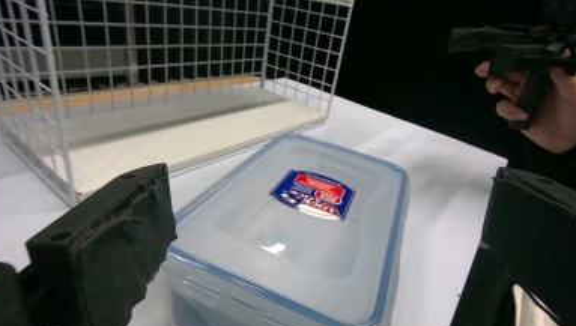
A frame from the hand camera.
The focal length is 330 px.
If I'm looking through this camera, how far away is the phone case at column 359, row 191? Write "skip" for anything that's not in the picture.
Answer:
skip
Let me know the depth of the rack at column 160, row 77. Write "skip" for anything that's not in the picture.
Answer:
Approx. 57.0 cm
